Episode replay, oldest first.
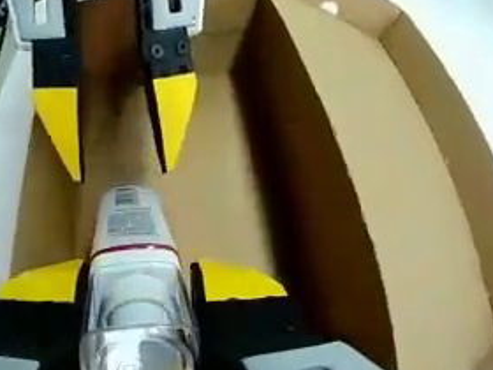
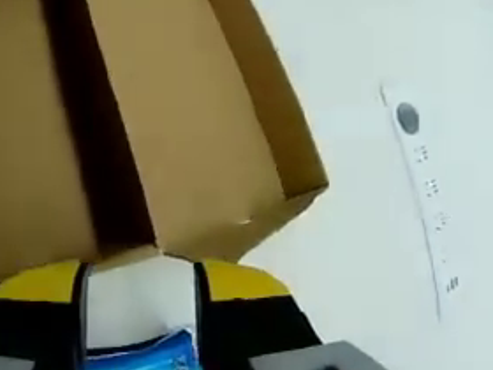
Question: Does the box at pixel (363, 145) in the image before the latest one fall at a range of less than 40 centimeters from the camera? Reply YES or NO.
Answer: YES

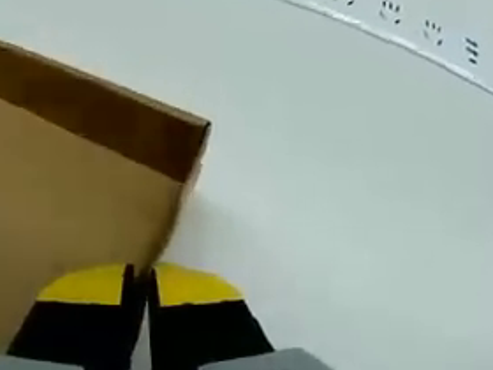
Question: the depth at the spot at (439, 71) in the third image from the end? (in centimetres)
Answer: 28.1

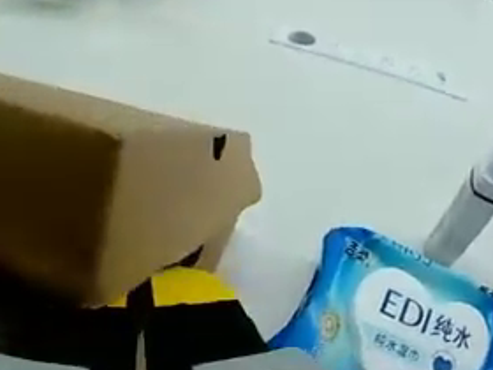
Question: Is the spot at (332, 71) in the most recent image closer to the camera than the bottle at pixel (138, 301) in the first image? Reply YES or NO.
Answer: NO

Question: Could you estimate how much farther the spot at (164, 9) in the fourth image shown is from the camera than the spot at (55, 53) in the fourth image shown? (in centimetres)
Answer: 11.5

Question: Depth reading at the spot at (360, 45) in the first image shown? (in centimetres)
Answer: 28.3

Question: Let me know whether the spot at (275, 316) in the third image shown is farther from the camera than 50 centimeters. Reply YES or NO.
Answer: NO

